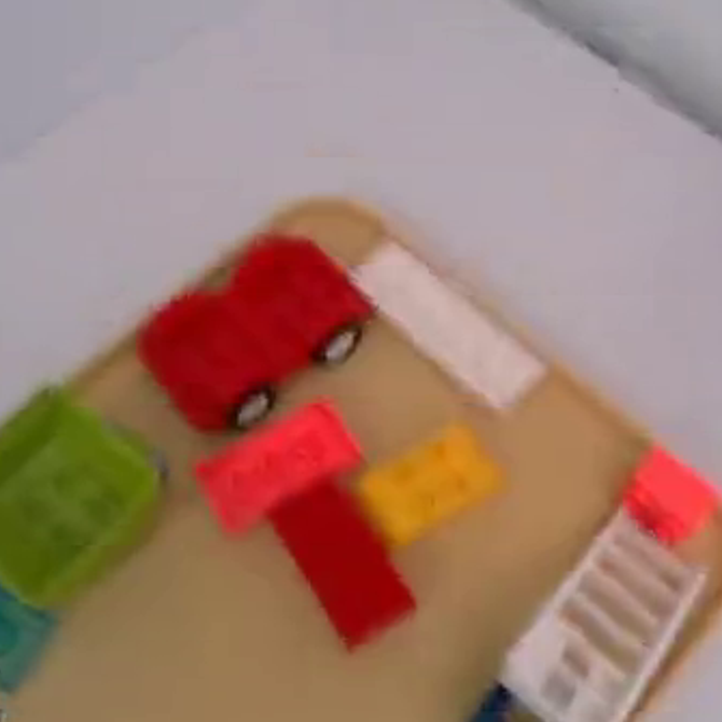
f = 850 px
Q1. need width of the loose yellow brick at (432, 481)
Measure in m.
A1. around 0.034 m

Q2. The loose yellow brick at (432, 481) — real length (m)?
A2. around 0.054 m

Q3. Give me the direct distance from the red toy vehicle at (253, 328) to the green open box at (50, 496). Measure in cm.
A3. around 10.8 cm

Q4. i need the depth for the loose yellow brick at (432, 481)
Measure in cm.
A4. around 34.6 cm

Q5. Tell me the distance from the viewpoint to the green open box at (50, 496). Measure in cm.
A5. around 33.9 cm

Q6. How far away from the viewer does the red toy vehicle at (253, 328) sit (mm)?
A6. around 369 mm

